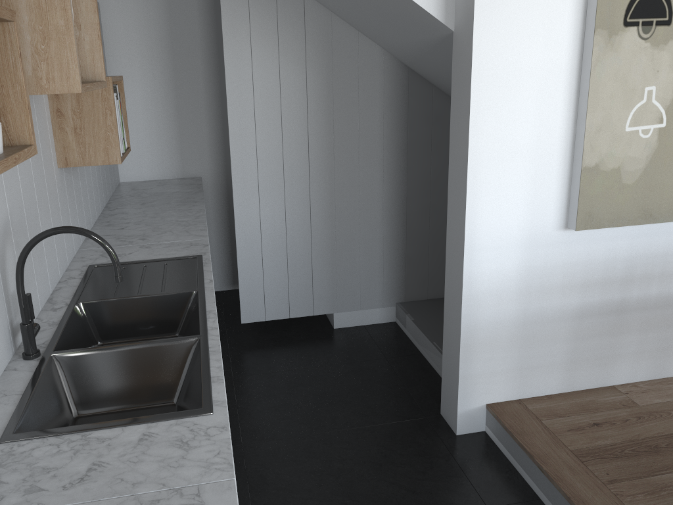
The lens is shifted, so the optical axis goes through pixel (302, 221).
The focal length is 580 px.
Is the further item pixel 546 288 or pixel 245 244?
pixel 245 244

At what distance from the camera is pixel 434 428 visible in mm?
2684

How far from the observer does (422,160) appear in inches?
140

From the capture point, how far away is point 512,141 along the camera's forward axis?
2.32 metres

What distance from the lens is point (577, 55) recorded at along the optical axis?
2.28 metres

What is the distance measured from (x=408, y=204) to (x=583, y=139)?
1.39 metres

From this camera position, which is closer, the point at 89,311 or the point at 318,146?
the point at 89,311

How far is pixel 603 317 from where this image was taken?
262 cm

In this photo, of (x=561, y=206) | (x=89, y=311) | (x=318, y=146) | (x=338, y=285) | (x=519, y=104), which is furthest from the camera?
(x=338, y=285)

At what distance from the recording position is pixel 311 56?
129 inches

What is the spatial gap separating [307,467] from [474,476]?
2.26 ft

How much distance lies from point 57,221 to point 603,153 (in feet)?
7.13

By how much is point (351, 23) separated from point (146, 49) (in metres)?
1.50

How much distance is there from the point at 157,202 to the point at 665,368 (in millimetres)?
2786

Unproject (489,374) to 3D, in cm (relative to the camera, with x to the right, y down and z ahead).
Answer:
(83, 68, 258)

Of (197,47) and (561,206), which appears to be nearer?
(561,206)

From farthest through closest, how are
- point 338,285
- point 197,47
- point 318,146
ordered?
1. point 197,47
2. point 338,285
3. point 318,146

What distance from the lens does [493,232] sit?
2.41 metres

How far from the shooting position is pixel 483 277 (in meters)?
2.45

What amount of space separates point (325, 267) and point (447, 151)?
104 centimetres

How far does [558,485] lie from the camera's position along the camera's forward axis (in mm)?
2105

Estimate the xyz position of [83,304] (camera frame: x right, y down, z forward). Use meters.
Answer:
(-0.75, 0.28, 1.98)

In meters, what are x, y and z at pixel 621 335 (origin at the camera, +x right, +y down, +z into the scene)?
(1.46, 0.52, 2.66)
